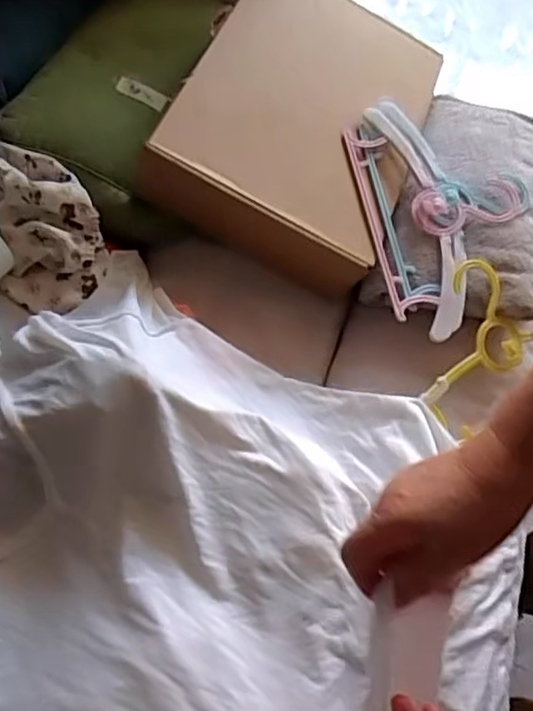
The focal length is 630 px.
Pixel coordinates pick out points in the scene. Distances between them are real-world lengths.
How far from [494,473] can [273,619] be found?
216 mm

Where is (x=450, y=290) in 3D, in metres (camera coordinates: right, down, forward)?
(0.180, -0.064, 0.636)

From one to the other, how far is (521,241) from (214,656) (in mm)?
494

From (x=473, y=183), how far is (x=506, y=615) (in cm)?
43.2

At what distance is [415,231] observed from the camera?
674 millimetres

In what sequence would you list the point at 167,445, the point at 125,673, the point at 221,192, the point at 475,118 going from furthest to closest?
the point at 475,118, the point at 221,192, the point at 167,445, the point at 125,673

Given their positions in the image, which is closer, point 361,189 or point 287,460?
point 287,460

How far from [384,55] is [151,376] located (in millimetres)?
509

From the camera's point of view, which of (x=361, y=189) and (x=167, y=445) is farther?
(x=361, y=189)

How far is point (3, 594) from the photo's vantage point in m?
0.497

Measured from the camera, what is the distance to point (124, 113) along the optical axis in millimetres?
725

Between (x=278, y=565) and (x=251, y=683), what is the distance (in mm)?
86

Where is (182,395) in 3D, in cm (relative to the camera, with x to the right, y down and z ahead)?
(-7.3, 3.4, 53.5)

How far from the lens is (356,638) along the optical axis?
48.4 centimetres

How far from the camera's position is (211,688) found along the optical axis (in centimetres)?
45.1

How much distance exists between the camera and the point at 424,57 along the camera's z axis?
2.538ft

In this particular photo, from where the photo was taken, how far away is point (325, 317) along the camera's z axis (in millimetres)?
671

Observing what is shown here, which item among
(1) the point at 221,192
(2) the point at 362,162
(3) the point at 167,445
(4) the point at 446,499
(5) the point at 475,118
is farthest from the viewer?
(5) the point at 475,118

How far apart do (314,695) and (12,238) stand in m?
0.490

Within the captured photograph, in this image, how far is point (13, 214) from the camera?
0.619m

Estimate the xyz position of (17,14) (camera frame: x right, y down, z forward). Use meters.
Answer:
(-0.308, -0.420, 0.736)

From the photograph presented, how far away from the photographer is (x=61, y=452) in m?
0.507

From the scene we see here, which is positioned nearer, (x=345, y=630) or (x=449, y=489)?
(x=449, y=489)
